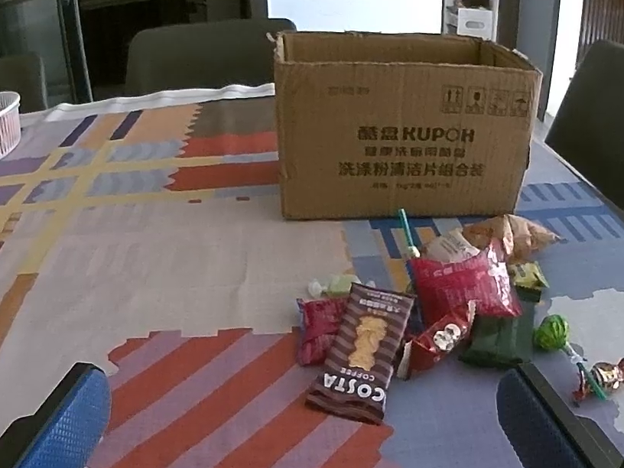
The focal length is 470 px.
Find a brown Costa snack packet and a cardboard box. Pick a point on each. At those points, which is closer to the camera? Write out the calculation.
Brown Costa snack packet: at (362, 360), depth ≈ 27.5 cm
Cardboard box: at (383, 121), depth ≈ 37.8 cm
Compare the depths: 27.5 < 37.8
Closer to the camera: brown Costa snack packet
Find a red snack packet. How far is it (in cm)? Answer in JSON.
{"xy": [481, 277], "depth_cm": 29.4}
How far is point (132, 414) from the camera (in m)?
0.26
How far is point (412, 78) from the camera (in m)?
0.36
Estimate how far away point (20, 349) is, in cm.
30.0
